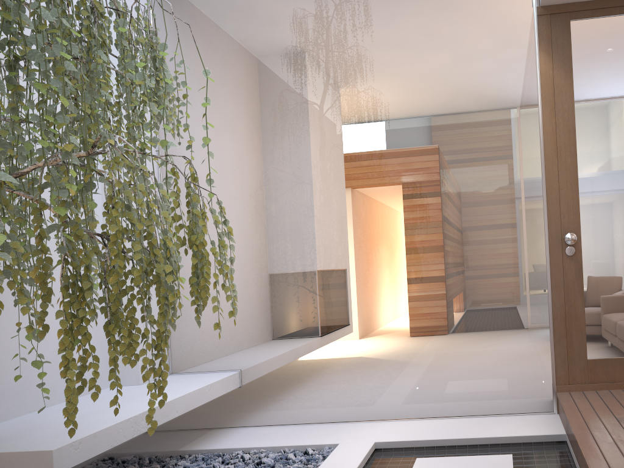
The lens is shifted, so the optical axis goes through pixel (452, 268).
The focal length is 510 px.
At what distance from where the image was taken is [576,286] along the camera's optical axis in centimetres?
326

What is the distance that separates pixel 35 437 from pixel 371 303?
5.84ft

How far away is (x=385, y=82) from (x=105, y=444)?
8.22ft

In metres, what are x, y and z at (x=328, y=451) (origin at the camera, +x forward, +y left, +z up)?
(2.95, 0.71, -1.05)

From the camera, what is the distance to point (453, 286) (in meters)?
3.33

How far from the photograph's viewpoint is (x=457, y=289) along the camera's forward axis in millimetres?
3329

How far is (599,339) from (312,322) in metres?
1.88

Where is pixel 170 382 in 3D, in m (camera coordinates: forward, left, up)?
(3.21, 1.78, -0.72)

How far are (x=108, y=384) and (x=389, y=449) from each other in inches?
72.1

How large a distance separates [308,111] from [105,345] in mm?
1930

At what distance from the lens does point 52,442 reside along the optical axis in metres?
2.11

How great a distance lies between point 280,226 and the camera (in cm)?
342

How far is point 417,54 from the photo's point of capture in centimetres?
333

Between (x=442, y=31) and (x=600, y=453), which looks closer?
(x=600, y=453)

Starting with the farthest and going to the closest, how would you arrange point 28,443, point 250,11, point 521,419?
point 250,11
point 521,419
point 28,443

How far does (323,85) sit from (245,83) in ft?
1.76

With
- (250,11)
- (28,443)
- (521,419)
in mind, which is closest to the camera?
(28,443)

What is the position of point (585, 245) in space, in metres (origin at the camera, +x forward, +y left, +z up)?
(3.26, -0.82, 0.15)

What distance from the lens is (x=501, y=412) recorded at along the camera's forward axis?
331 centimetres

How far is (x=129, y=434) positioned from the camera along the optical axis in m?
2.42

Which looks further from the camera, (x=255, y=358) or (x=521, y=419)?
(x=255, y=358)

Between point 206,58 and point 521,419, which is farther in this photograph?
point 206,58

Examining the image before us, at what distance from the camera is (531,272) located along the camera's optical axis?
3287 mm
